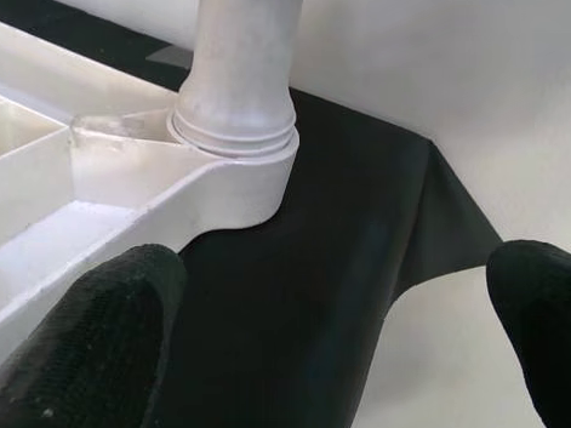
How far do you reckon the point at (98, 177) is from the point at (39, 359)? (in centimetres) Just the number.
21.0
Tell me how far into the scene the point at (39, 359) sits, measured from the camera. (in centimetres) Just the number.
6.3
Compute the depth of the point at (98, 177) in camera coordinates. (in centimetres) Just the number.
25.9
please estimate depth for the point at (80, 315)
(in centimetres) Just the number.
7.0
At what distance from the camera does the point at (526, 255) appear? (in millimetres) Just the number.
90
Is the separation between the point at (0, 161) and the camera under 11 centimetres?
no
